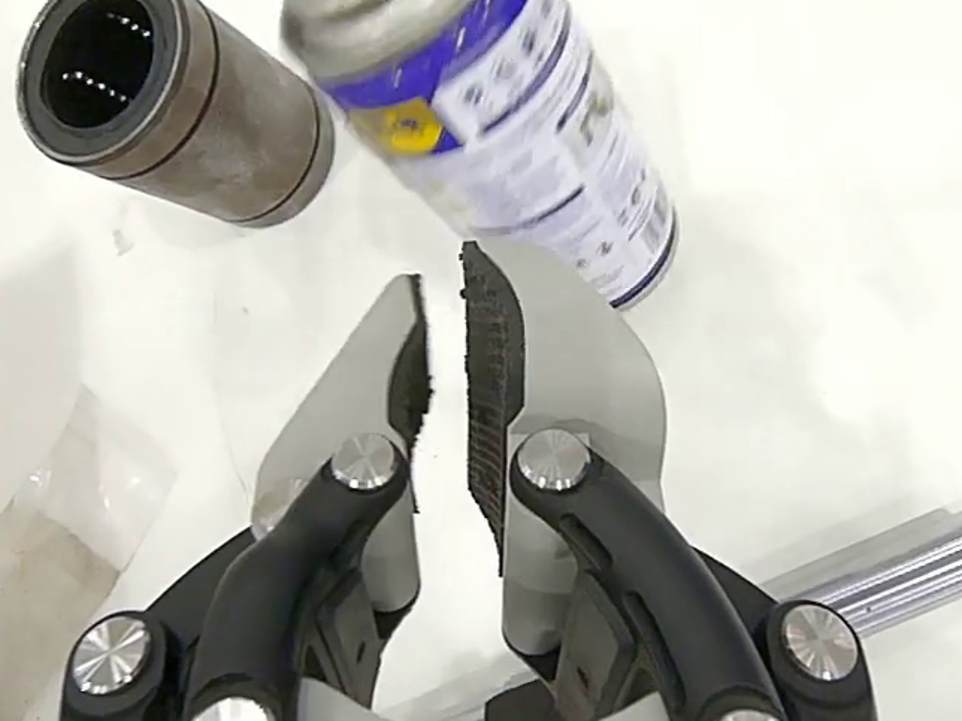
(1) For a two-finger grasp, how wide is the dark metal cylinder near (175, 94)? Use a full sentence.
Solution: A grasp on the dark metal cylinder near (175, 94) requires a jaw opening of about 5 centimetres.
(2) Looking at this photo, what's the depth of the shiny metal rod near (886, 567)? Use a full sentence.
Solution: In camera coordinates, the shiny metal rod near (886, 567) has a depth of 16 centimetres.
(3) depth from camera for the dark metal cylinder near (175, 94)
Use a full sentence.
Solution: From the lens, the dark metal cylinder near (175, 94) is about 16 centimetres away.
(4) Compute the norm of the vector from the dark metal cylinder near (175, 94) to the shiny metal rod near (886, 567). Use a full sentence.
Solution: The dark metal cylinder near (175, 94) and the shiny metal rod near (886, 567) sit about 19 centimetres from each other.
